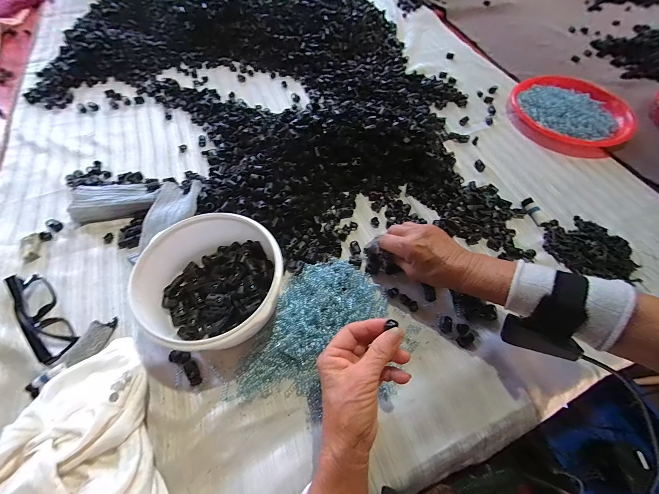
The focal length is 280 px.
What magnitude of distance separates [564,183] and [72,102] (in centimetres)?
92.9

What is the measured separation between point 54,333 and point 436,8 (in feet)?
3.496

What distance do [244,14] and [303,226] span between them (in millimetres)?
581

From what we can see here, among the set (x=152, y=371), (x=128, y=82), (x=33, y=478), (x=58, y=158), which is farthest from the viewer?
(x=128, y=82)

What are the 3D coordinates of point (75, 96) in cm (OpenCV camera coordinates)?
(-53.0, -31.5, 58.9)

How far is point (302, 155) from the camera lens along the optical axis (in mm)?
451

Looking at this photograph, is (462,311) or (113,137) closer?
(462,311)

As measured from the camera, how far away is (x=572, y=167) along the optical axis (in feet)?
1.491

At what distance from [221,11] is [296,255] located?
65.3cm

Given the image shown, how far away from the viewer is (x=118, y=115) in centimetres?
56.6

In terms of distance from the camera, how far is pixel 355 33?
658mm

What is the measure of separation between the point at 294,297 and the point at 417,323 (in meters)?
0.163

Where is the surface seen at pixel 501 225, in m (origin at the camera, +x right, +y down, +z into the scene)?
(0.256, -0.032, 0.419)

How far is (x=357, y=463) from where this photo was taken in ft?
0.778

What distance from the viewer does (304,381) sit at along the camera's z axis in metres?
0.326

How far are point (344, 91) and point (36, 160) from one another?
0.582 m

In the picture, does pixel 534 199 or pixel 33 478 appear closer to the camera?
pixel 33 478

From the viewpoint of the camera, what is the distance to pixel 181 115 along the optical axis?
56.3cm

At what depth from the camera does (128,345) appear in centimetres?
32.8

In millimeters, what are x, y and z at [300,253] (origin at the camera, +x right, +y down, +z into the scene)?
(-41, 10, 397)

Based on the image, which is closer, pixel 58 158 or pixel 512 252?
pixel 512 252

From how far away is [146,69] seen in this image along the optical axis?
629mm

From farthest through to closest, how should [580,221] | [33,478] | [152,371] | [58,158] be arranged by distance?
[58,158]
[580,221]
[152,371]
[33,478]
